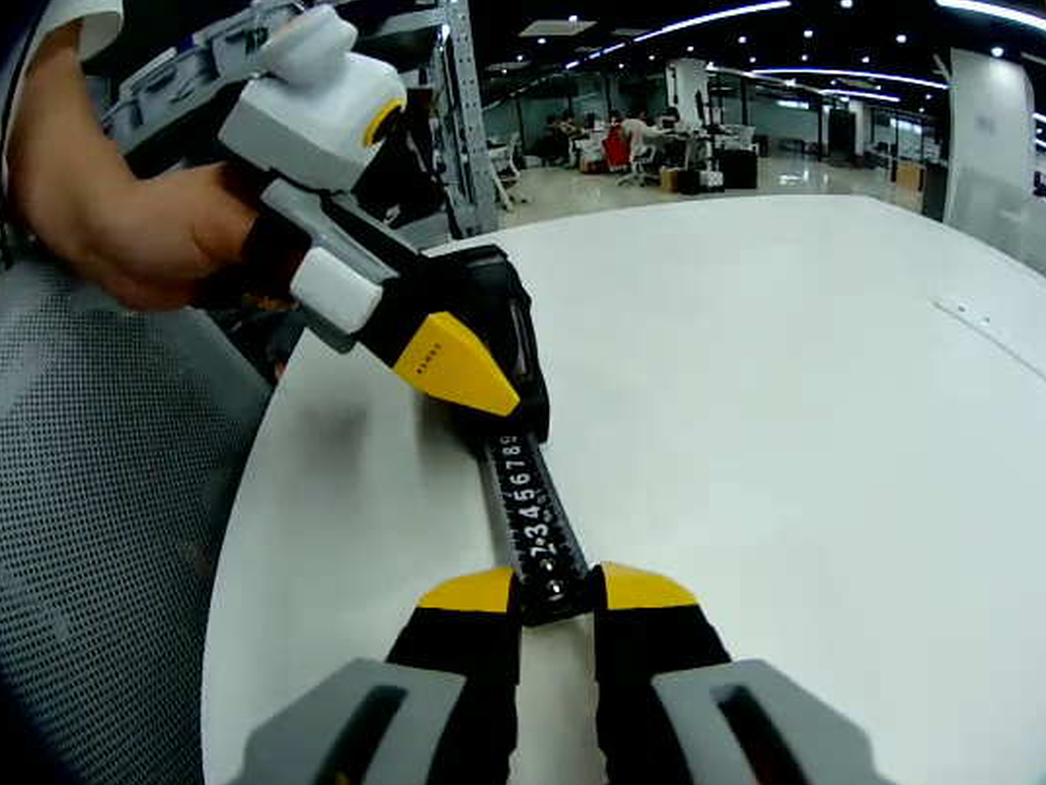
Exceeds 2 inches in width: the tape measure at 546,558? Reply YES or NO.
NO
Say the depth of the tape measure at 546,558. I need it in inches. Number only.
4.9
